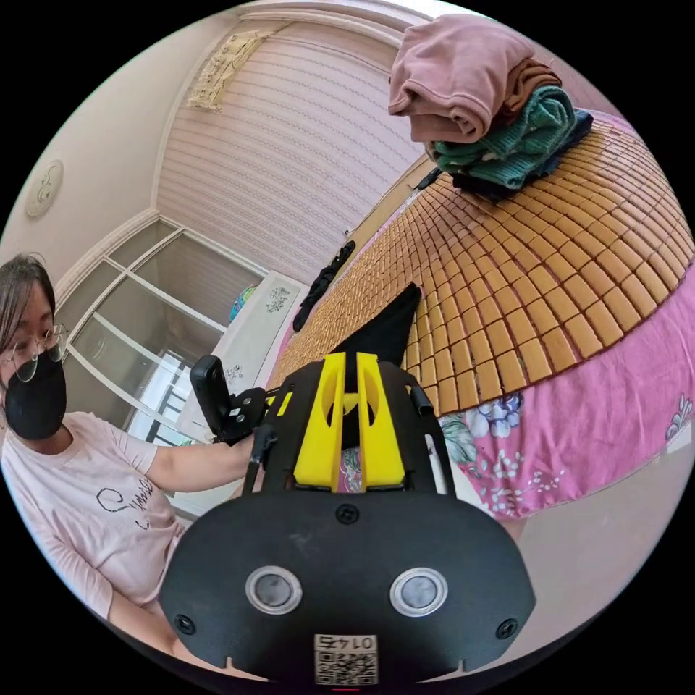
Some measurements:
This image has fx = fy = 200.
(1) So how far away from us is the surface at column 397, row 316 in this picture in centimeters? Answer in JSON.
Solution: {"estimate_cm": 30.2}
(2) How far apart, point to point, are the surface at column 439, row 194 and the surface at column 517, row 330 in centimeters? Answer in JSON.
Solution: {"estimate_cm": 50.0}
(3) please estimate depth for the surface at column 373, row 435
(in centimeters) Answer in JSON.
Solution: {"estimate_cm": 7.0}
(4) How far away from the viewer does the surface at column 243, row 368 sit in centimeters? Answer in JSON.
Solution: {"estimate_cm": 139.0}
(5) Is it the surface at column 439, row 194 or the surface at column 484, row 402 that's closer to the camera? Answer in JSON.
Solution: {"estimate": "surface at column 484, row 402"}
